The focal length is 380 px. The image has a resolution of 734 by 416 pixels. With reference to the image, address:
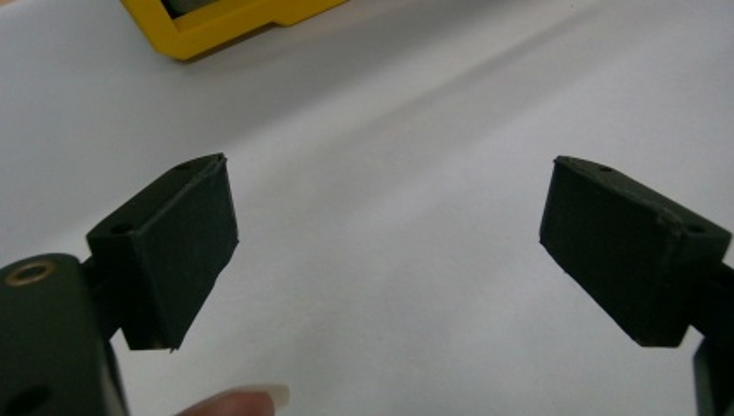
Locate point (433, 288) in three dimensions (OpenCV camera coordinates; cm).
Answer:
(2.8, 3.4, 15.9)

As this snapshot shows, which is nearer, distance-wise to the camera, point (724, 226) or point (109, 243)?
point (109, 243)

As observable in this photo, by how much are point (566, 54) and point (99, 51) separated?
288 millimetres

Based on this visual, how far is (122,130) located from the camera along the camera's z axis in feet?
0.679

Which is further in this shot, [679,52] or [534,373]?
[679,52]

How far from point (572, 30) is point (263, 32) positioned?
191 millimetres

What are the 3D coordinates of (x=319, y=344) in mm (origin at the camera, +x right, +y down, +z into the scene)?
(-19, 54, 151)

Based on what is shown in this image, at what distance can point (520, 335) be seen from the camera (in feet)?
0.489

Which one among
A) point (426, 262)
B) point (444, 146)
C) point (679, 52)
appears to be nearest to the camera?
point (426, 262)

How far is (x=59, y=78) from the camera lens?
0.749ft

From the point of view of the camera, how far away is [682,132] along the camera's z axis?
0.190 meters

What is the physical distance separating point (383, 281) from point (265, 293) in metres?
0.051

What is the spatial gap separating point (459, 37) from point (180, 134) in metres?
0.172

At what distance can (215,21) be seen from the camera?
0.691 ft

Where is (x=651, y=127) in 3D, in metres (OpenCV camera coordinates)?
(0.147, -0.042, 0.193)

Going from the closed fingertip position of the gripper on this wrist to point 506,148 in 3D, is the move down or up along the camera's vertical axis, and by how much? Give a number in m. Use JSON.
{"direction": "up", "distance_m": 0.026}

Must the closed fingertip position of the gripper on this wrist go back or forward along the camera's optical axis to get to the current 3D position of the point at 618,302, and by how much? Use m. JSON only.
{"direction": "back", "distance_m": 0.034}

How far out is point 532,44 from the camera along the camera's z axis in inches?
8.79

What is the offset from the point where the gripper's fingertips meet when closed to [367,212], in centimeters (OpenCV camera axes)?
(-0.4, 0.7, 6.9)

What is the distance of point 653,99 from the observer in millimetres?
201

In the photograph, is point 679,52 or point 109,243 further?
point 679,52

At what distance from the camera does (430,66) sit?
0.218 metres

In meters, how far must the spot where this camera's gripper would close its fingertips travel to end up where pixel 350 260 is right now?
0.066

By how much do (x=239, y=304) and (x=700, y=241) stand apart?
0.151 meters

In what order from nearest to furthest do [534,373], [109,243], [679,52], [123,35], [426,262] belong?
[109,243] < [534,373] < [426,262] < [679,52] < [123,35]

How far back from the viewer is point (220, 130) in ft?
0.667

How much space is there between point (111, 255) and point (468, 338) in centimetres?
12.6
